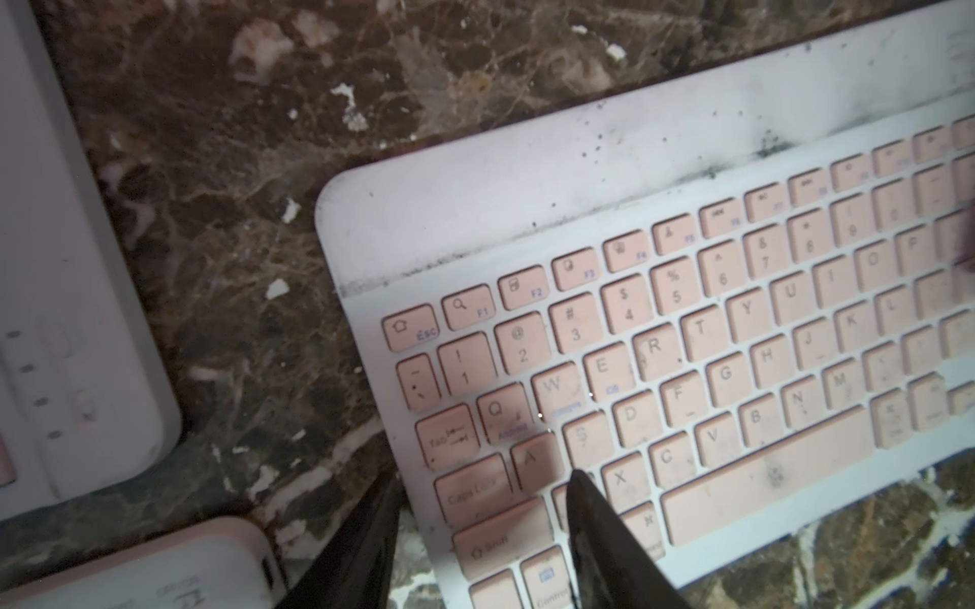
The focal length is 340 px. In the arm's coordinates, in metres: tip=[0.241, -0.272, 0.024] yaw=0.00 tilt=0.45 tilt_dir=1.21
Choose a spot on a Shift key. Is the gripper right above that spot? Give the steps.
Shift key: pixel (509, 536)
Where the gripper would land: (478, 481)
Offset right in the image ≈ 0.009 m
Offset up in the image ≈ -0.017 m
Image right, in the arm's axes = (cos(yaw), sin(yaw)) = (cos(0.00), sin(0.00)) = (1.000, 0.000)
Image up, in the arm's axes = (-sin(yaw), cos(yaw)) = (0.000, 1.000)
Move = offset right × image right + offset up × image up = 0.009 × (1.000, 0.000) + (-0.017) × (0.000, 1.000) = (0.009, -0.017) m
Goal = tip + move = (0.241, -0.272) + (0.009, -0.017) = (0.250, -0.289) m
Length of the move = √(0.009² + (-0.017)²) = 0.019 m
Lined up (within 0.02 m)? 0.019 < 0.02, so yes
